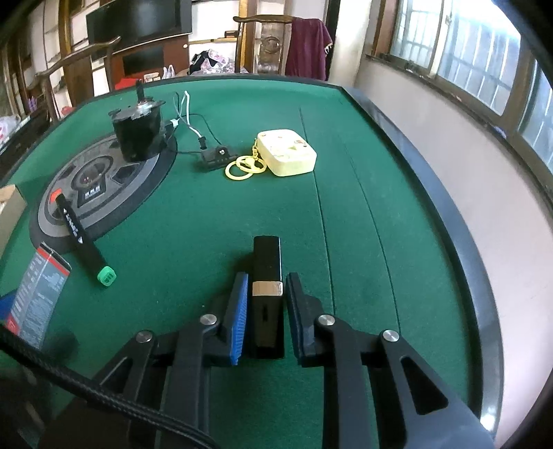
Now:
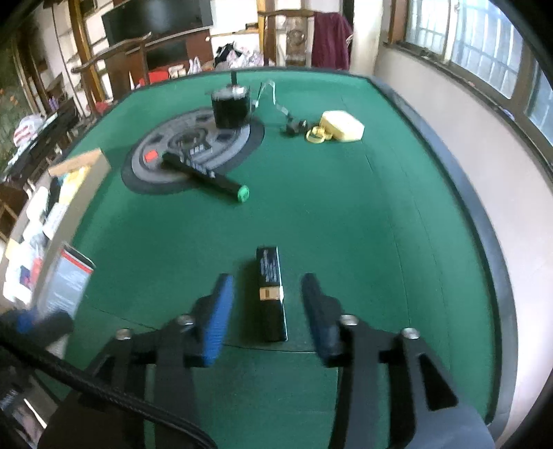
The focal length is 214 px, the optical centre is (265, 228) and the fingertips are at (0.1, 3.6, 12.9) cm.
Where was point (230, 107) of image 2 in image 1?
[130, 130]
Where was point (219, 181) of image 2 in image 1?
[85, 250]
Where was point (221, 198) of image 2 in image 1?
[88, 273]
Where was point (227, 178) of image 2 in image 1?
[95, 246]
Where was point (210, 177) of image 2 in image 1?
[78, 242]
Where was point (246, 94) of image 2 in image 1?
[150, 112]
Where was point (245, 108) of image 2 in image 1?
[149, 132]
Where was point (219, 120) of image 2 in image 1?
[123, 148]
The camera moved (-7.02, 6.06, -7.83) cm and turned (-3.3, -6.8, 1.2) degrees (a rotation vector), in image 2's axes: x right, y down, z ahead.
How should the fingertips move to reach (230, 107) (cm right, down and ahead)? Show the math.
Same point in image 1: (130, 130)
Lens distortion: too large to triangulate
Depth by eye ≈ 25.6 cm
Right of the camera ≈ -4.9 cm
Down from the camera ≈ -16.6 cm
Offset = (right, down, depth) - fingertips = (-4.9, -16.6, 25.6) - (0.1, 3.6, 12.9) = (-5.0, -20.2, 12.7) cm
Would closing now pinch that exact spot? no
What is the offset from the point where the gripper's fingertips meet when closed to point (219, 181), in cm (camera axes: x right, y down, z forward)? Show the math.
Same point in image 1: (85, 250)
Lens distortion: too large to triangulate
Depth by eye ≈ 20.7 cm
Right of the camera ≈ -4.6 cm
Down from the camera ≈ -4.7 cm
Offset = (right, down, depth) - fingertips = (-4.6, -4.7, 20.7) - (0.1, 3.6, 12.9) = (-4.7, -8.3, 7.8) cm
Would closing now pinch that exact spot? no
